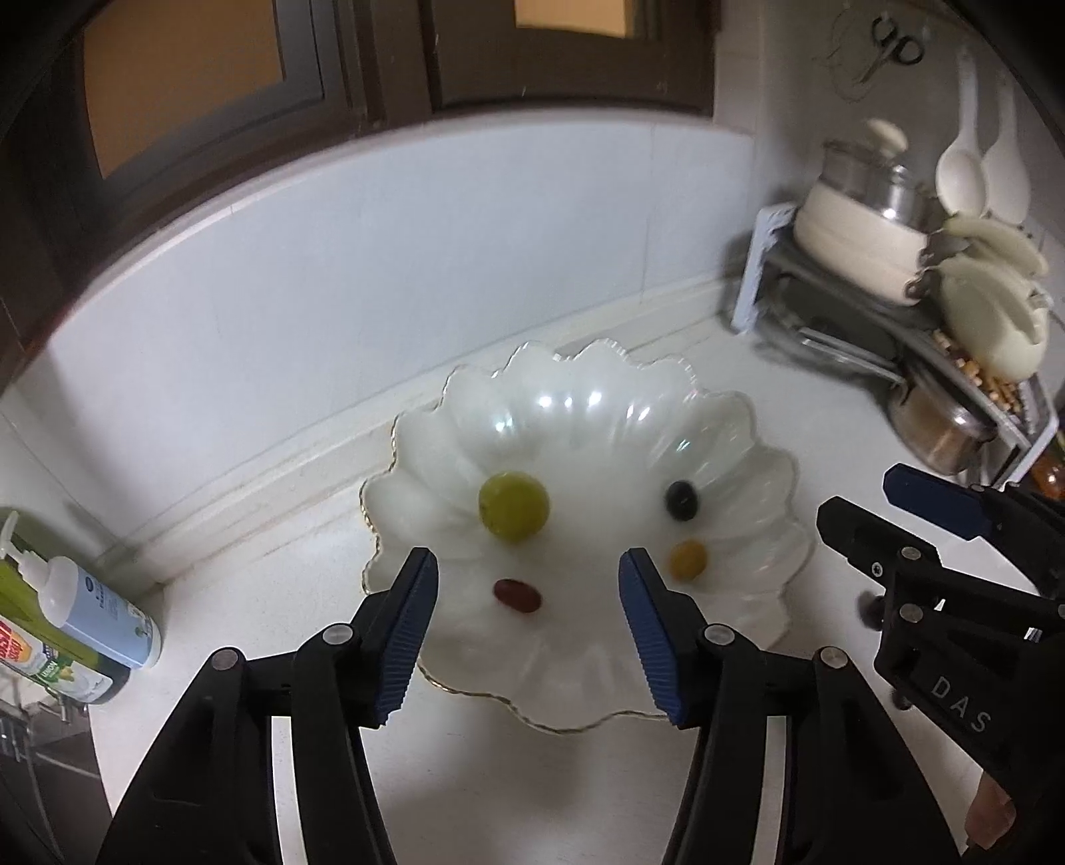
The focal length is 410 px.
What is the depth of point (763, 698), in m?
0.05
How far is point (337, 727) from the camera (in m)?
0.05
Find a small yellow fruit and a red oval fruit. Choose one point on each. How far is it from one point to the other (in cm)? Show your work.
Small yellow fruit: pixel (687, 559), depth ~ 24.7 cm
Red oval fruit: pixel (516, 594), depth ~ 24.6 cm
Gap across the image ~ 11.3 cm
Depth gap = 24.7 - 24.6 = 0.1 cm
Total distance = sqrt(gap across the image**2 + depth gap**2) = sqrt(11.3**2 + 0.1**2) = 11.3 cm
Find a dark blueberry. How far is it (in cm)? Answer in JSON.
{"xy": [681, 500], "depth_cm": 27.6}
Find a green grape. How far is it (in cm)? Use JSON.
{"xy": [514, 504], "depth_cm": 26.0}
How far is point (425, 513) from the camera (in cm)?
27.7
